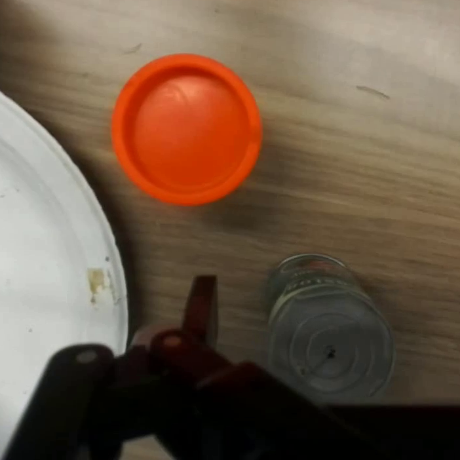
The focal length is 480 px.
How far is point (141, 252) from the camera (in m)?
0.225
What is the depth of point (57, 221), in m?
0.209
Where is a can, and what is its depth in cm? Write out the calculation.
Position in the image: (331, 343)
Endpoints: (268, 331), (388, 325)
Size in the image = √((388 - 268)² + (331 - 325)²) = 120 px
True size ≈ 4.1 cm
Distance from the camera = focal length × true size / size in the image = 480 × 4.1 / 120 = 16.4 cm
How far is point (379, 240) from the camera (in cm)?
22.2
